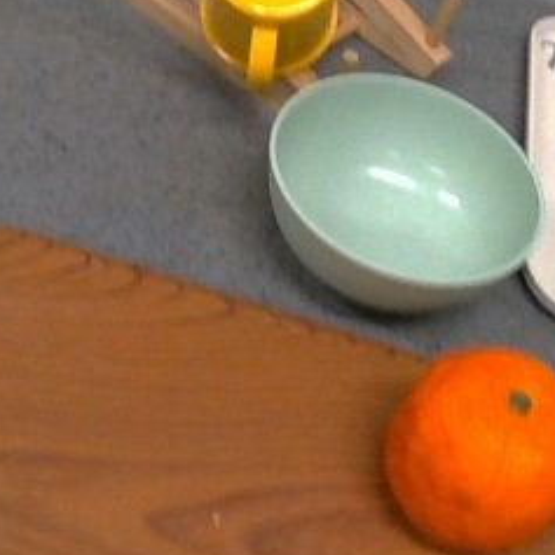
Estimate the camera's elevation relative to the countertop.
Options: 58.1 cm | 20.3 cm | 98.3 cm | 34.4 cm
34.4 cm
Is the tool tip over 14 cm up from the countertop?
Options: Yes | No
Yes
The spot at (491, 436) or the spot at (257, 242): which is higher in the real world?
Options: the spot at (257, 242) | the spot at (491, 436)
the spot at (491, 436)
